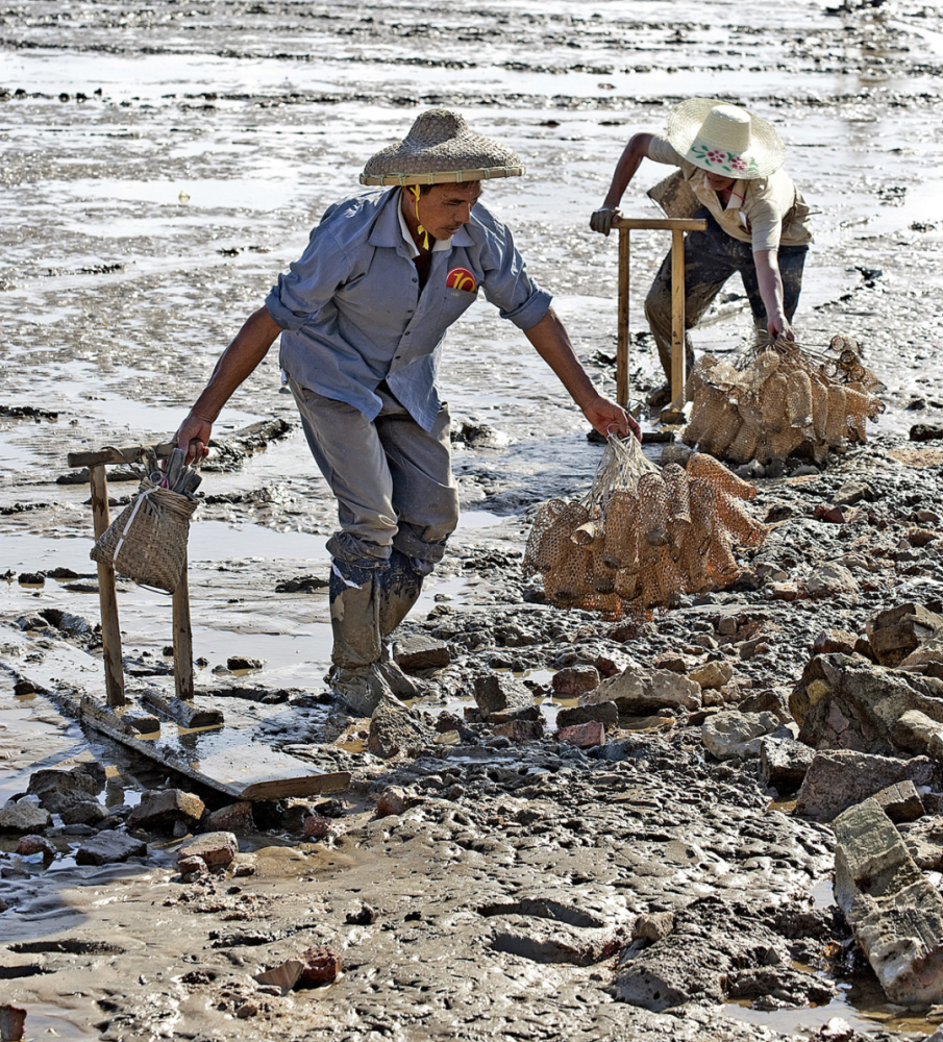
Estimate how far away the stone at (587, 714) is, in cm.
907.8
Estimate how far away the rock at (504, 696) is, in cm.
950.8
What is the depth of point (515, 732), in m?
8.97
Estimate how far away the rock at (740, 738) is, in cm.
858.6
